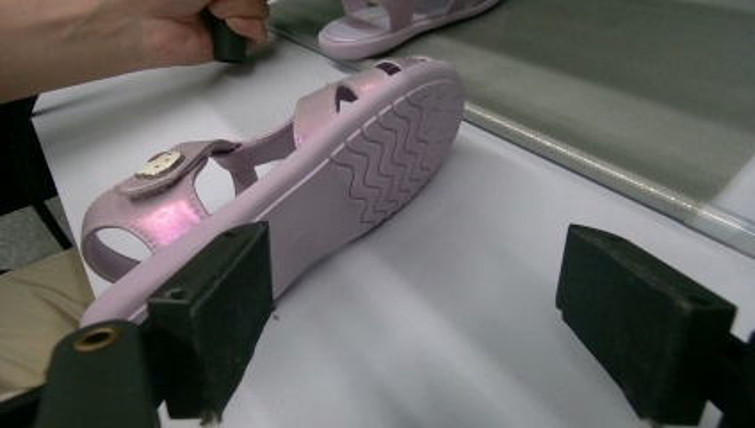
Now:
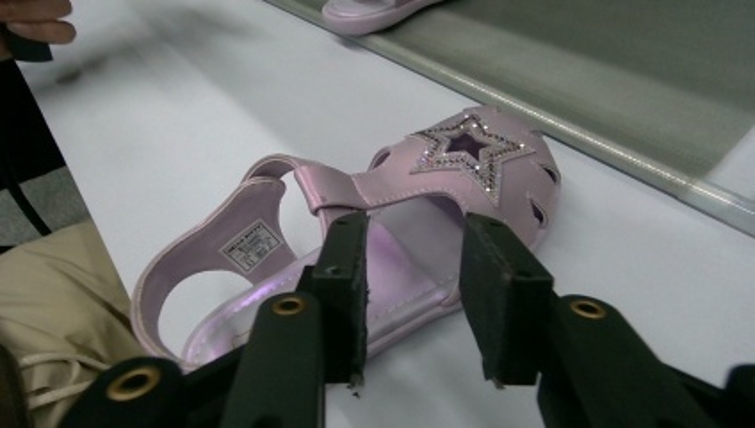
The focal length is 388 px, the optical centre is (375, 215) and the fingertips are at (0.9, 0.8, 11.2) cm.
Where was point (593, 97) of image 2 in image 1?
[593, 119]
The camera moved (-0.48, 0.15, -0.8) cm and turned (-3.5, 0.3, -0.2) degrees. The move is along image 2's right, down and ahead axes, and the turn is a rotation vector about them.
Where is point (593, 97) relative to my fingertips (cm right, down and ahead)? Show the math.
In image 1: (593, 119)
Lens distortion: small
Without the rotation = (593, 119) rotated by (3.5, -0.3, 0.2) degrees = (594, 95)
Shift in y = 95 - 97 = -2 px, too small to triangulate
Depth by eye ≈ 21.4 cm
Right of the camera = (x - centre x) × depth / focal length = (593 - 375) × 21.4 / 388 = 12.0 cm
Down from the camera = (y - centre y) × depth / focal length = (97 - 215) × 21.4 / 388 = -6.5 cm
Offset = (right, down, depth) - fingertips = (12.0, -6.5, 21.4) - (0.9, 0.8, 11.2) = (11.1, -7.3, 10.2) cm
If I closed now, would that point be between the fingertips? no
